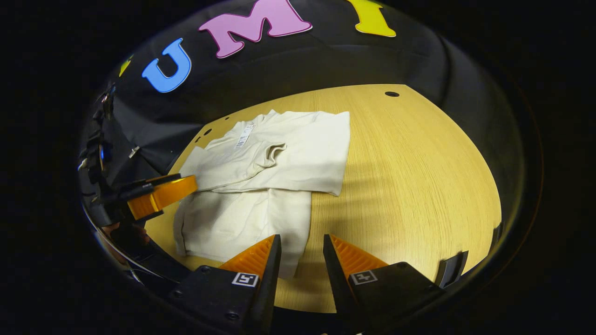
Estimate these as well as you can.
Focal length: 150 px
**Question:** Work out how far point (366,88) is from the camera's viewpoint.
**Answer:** 45.7cm

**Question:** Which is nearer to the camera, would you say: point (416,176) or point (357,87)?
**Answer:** Point (416,176)

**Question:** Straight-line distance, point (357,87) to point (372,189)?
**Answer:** 51.1cm

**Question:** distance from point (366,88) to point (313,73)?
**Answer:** 22.0cm

